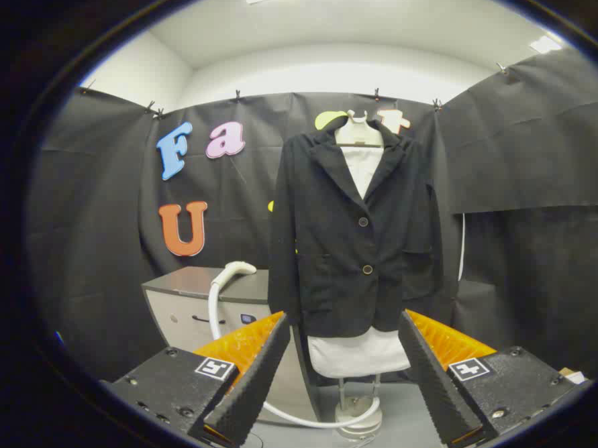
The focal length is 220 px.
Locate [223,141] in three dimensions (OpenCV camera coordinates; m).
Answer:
(-0.407, -0.470, 0.971)

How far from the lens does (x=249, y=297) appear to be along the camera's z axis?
0.53 meters

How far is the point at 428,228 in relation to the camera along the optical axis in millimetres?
490

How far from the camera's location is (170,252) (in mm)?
999

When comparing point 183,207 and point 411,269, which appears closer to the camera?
point 411,269

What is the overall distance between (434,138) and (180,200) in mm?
1476

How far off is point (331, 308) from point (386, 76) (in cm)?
151.1

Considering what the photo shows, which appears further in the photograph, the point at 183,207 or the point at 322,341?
the point at 183,207

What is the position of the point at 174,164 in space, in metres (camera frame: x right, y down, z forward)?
(-0.681, -0.353, 0.960)

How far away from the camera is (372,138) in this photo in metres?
0.55

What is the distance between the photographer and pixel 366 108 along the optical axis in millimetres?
1012

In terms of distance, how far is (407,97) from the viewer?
3.302 ft

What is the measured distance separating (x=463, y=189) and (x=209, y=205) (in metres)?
1.24

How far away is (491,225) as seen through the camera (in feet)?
2.28

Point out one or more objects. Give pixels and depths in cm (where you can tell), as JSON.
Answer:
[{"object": "pole stand", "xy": [355, 410]}, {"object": "black blazer", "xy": [353, 234], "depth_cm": 49.8}, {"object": "grey cabinet", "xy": [176, 315]}, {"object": "white mannequin torso", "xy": [358, 351], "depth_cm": 45.9}, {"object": "grey floor", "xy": [403, 415]}]

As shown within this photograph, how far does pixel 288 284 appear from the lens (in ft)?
1.61

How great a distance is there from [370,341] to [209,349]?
0.51 m
